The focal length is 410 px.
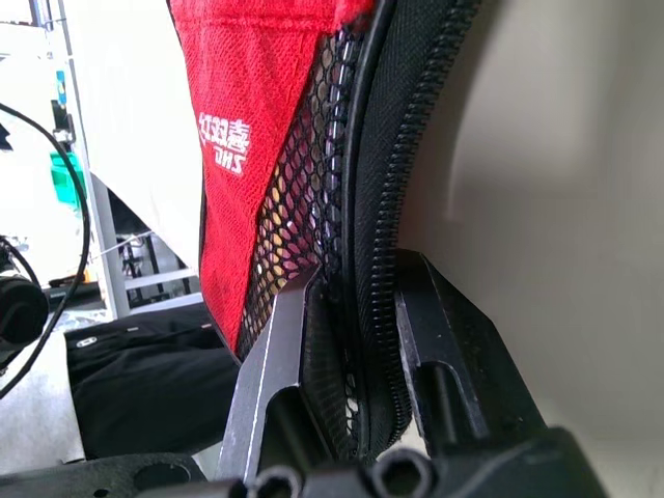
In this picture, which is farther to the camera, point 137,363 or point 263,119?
point 137,363

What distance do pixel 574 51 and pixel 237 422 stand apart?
0.081 m

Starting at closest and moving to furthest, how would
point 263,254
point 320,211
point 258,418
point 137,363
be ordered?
point 258,418 → point 320,211 → point 263,254 → point 137,363

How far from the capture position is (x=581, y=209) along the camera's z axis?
0.071 metres

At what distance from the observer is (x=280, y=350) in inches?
2.71

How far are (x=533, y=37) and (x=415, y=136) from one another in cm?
2.7

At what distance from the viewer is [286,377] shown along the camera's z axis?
6.4cm

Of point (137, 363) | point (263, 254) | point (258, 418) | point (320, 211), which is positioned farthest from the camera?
point (137, 363)

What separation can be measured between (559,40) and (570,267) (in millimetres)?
40

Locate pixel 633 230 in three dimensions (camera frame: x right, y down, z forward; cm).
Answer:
(5.1, -0.3, 6.7)

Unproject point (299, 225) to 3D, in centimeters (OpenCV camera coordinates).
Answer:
(-0.7, -0.6, 10.8)

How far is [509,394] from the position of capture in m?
0.058

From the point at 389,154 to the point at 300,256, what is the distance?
4.6 centimetres

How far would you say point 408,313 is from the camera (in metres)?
0.070

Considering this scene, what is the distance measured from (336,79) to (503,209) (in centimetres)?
4.1

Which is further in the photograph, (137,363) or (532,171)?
(137,363)

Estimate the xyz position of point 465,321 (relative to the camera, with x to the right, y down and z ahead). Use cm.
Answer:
(2.3, 1.2, 6.8)

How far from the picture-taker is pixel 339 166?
0.253 feet

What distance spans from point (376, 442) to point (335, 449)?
3.1cm

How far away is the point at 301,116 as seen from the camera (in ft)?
0.314

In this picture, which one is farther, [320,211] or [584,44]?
[320,211]

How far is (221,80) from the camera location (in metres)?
0.121

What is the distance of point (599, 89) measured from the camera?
0.066 m
